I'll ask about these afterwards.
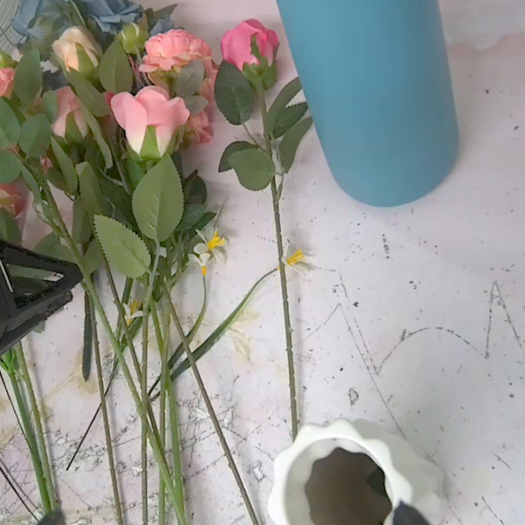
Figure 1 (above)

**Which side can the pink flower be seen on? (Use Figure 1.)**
left

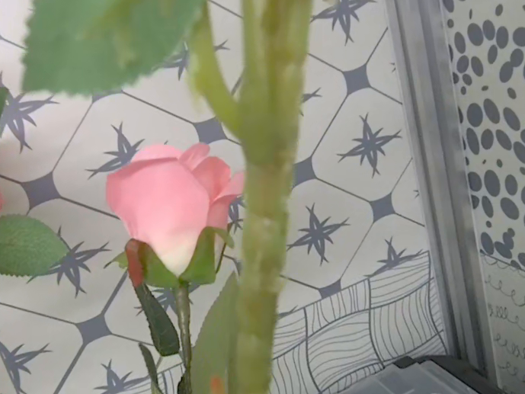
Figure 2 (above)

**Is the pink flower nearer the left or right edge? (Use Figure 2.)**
left

